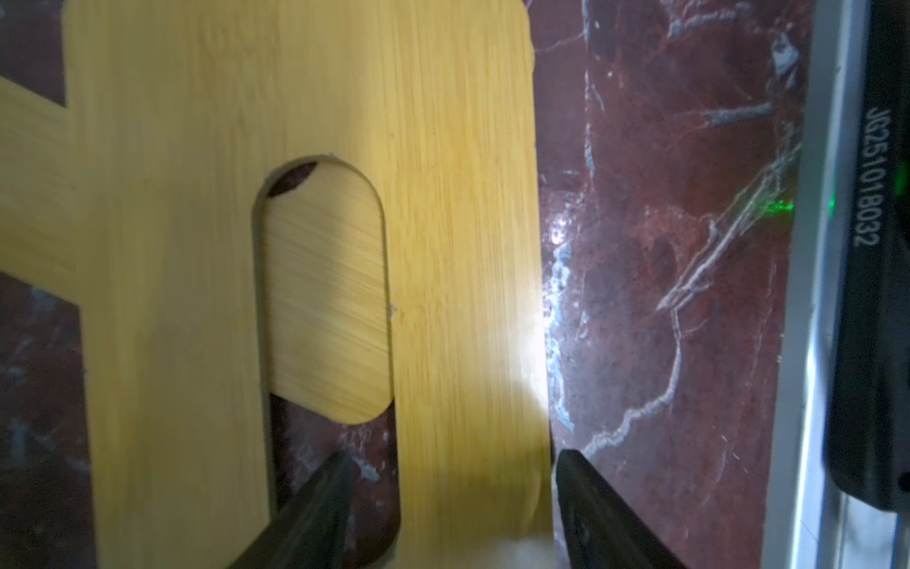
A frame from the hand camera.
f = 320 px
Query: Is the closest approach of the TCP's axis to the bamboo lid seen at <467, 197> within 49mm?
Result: no
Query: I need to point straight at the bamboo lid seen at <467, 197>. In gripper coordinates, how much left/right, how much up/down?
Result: right by 4mm; up by 66mm
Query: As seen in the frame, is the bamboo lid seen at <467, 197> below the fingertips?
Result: no
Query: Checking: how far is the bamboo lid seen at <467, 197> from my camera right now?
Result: 96mm
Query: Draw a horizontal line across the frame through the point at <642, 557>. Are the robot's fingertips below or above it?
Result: above
